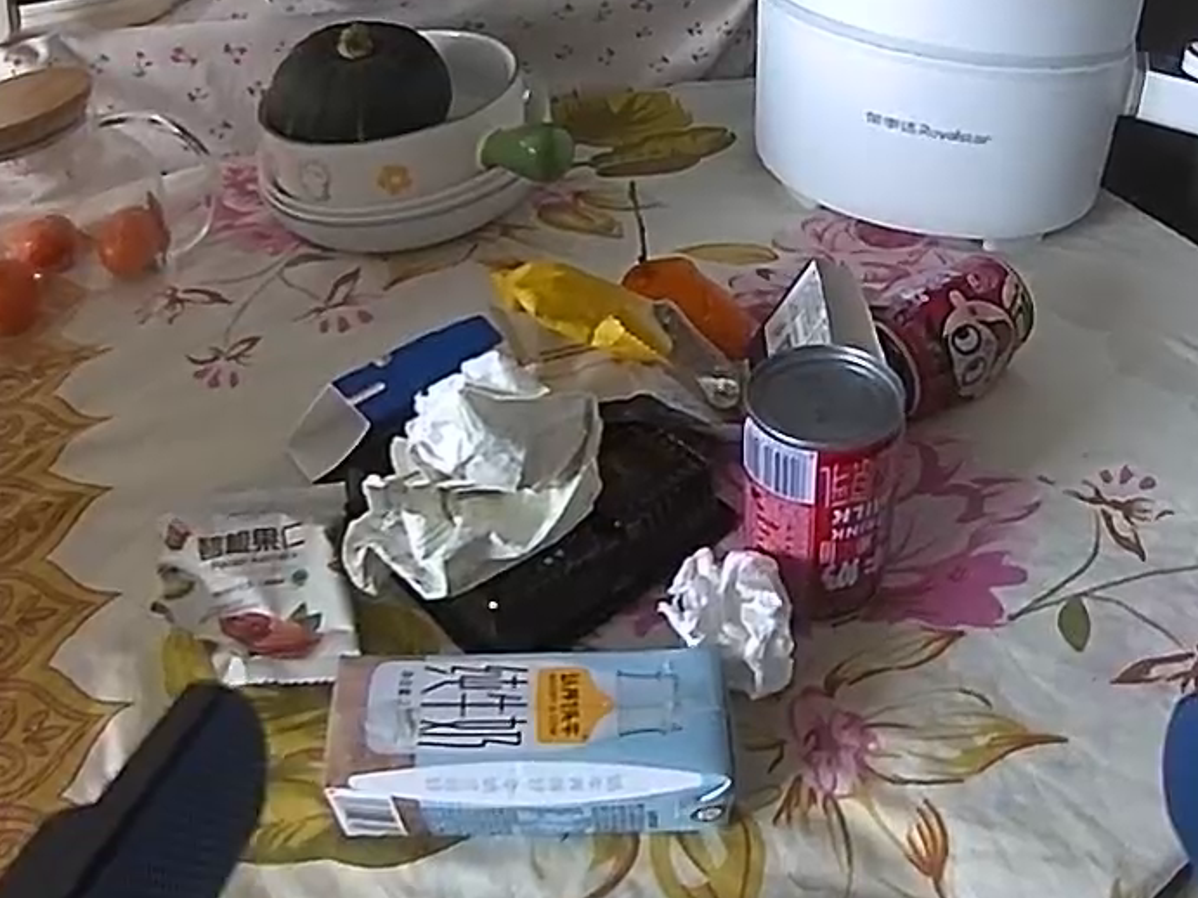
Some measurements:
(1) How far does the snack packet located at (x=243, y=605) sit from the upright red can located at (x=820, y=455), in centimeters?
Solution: 21.2
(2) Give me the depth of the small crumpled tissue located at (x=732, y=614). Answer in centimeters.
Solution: 32.8
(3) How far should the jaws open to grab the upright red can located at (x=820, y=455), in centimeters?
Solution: 4.6
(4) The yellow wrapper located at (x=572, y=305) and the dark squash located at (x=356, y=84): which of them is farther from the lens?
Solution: dark squash
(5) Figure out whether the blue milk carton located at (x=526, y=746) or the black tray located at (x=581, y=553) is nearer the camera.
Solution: blue milk carton
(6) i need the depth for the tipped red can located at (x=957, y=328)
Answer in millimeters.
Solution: 447
